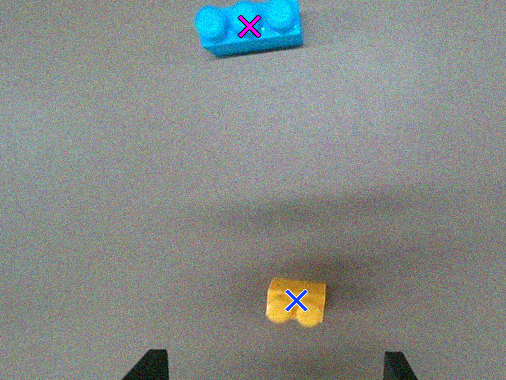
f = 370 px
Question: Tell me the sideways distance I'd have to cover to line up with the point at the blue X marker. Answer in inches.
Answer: 0.2 in to the right

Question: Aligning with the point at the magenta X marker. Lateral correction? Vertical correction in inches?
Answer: 1.4 in to the left, then 8.7 in up

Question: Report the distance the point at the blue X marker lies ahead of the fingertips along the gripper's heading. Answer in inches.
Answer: about 8.9 in

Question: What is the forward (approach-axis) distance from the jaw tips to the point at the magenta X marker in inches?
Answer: about 7.2 in

